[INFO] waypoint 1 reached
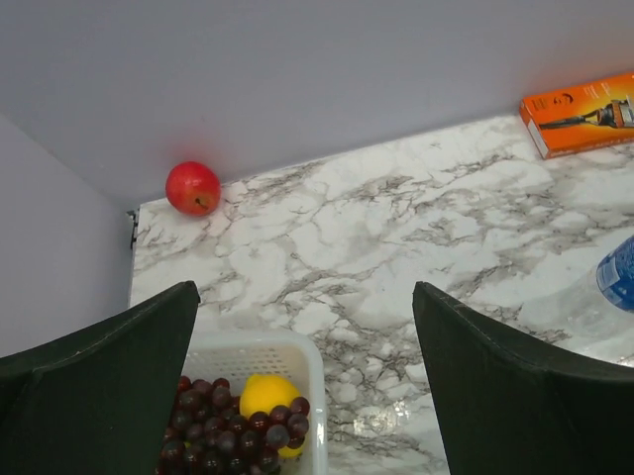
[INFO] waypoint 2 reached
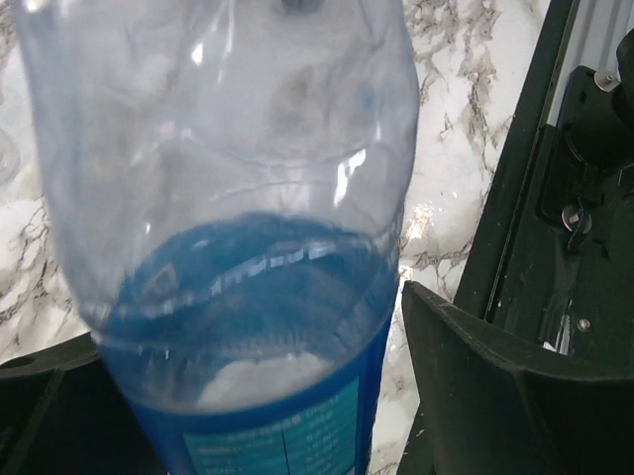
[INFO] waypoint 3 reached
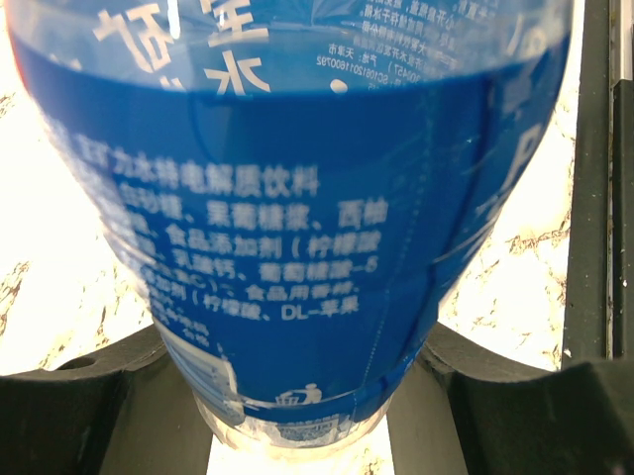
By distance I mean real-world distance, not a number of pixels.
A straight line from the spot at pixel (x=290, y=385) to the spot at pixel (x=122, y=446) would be 31 millimetres long.
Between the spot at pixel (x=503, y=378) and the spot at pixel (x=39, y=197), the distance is 361 millimetres.
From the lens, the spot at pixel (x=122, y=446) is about 67 millimetres away.
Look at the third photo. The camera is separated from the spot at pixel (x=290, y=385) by 70 millimetres.
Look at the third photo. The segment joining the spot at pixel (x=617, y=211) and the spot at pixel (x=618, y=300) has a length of 75 millimetres.
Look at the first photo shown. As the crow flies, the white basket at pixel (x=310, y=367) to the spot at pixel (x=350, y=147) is 364 millimetres.
